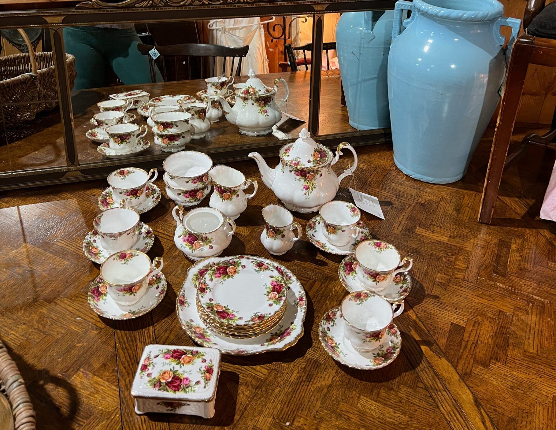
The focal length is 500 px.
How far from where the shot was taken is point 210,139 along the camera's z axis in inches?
76.7

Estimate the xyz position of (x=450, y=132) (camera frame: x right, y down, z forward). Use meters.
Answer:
(0.59, -0.28, 1.72)

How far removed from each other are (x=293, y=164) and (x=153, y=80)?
69 cm

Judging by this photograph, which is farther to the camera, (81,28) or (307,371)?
(81,28)

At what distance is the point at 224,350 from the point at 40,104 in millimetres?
1115

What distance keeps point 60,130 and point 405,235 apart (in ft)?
3.99

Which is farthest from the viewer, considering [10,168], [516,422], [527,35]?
[10,168]

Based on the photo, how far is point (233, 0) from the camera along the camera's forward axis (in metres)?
1.67

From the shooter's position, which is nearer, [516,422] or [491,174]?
[516,422]

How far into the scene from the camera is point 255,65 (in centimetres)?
189

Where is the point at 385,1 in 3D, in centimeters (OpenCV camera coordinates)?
(39, -79, 186)

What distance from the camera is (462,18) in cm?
157

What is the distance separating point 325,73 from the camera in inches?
76.9

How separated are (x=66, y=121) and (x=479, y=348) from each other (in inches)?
57.1

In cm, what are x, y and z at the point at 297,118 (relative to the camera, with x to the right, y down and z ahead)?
(8, -39, 202)

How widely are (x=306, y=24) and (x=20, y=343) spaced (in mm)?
1379

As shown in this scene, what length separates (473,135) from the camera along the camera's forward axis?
1.74 metres

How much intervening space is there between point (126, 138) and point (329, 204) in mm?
793

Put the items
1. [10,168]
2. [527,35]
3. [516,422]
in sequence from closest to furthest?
1. [516,422]
2. [527,35]
3. [10,168]

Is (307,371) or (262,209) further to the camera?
(262,209)

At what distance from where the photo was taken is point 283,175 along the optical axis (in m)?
1.58

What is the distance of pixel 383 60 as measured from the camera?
6.35ft

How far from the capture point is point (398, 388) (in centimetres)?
108
